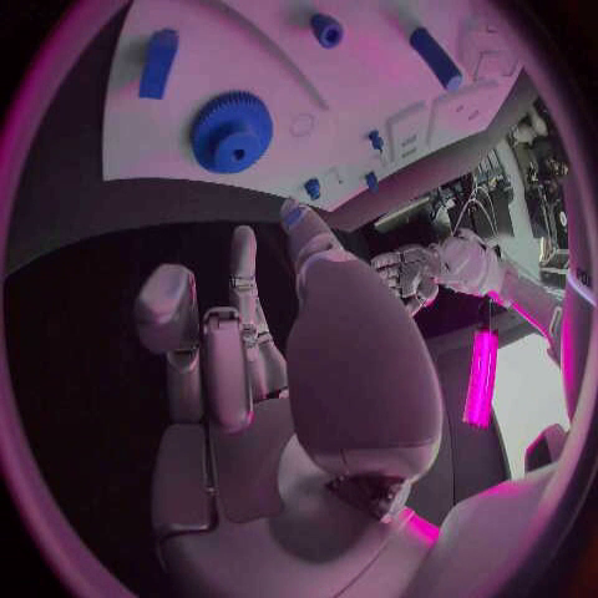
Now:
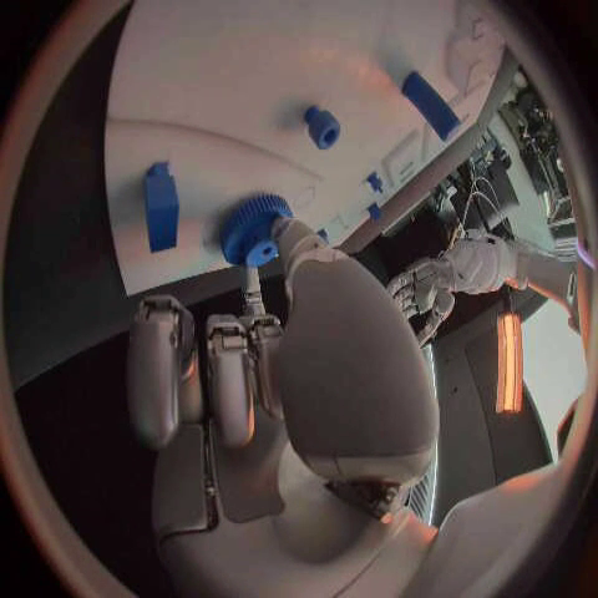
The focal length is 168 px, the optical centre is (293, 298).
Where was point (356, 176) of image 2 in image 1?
[359, 126]
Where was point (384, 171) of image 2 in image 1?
[386, 132]
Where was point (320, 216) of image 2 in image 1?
[316, 160]
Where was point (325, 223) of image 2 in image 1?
[320, 171]
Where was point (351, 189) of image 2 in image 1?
[351, 140]
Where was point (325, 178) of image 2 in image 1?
[326, 111]
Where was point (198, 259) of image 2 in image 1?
[180, 158]
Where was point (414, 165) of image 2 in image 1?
[417, 142]
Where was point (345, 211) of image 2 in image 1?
[342, 166]
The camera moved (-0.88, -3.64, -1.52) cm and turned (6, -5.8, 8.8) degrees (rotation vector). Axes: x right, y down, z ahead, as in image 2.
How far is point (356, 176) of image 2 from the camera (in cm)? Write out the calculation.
Same point in image 1: (359, 126)
Lens distortion: too large to triangulate
Depth by eye ≈ 16.1 cm
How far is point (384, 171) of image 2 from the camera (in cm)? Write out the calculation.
Same point in image 1: (386, 132)
Lens distortion: too large to triangulate
Depth by eye ≈ 17.9 cm
